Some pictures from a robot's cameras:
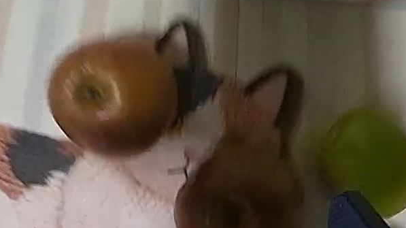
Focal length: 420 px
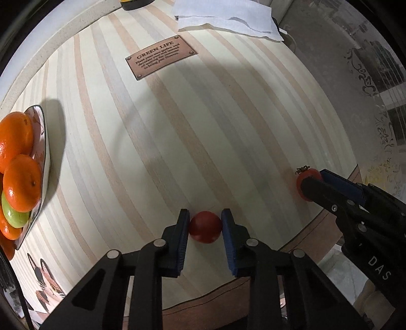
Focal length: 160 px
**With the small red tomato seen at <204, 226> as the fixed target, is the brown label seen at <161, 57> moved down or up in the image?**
down

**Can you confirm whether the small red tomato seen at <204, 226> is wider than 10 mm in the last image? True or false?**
True

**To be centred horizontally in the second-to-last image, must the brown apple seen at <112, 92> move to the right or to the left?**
right

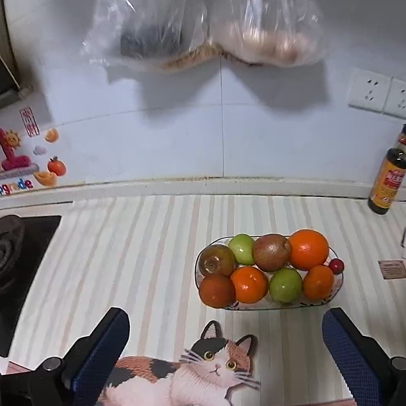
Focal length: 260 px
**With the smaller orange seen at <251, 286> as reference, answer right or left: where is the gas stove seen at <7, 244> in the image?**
left

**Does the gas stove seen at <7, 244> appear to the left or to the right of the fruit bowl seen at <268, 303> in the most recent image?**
left

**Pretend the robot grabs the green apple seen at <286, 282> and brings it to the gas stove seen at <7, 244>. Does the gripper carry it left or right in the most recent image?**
left

